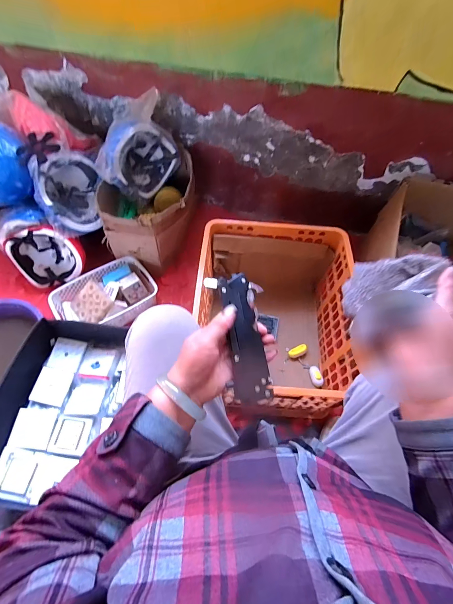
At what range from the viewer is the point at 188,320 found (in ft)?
1.68

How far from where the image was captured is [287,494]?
0.25 metres

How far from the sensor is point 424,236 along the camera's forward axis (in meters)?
1.02

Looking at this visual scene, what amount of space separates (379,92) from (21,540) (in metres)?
1.12

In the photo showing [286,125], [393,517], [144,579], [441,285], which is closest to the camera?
[144,579]

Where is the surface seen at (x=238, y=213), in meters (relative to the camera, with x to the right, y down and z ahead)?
(0.052, -0.377, 1.249)

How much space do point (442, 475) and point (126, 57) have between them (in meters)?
1.13

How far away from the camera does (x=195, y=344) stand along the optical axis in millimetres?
342

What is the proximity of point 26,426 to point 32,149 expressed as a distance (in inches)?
30.08

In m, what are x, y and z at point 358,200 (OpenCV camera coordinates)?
(0.497, -0.381, 1.105)

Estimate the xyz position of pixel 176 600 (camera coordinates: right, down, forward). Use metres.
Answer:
(-0.029, 0.173, 0.171)

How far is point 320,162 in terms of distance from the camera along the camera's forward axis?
3.300 ft

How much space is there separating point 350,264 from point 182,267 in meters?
0.59

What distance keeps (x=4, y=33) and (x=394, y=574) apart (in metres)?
1.41

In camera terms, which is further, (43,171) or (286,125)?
(286,125)

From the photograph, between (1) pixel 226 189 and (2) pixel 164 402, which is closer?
(2) pixel 164 402

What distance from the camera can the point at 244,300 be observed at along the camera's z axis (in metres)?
0.40

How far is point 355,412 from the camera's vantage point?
0.50m

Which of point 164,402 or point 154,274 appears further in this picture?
point 154,274

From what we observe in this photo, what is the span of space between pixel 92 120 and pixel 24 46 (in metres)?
0.24

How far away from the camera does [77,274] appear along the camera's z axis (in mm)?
997

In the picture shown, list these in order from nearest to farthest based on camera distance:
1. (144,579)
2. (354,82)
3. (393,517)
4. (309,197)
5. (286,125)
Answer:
(144,579) → (393,517) → (354,82) → (286,125) → (309,197)

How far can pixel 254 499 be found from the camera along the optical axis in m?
0.25
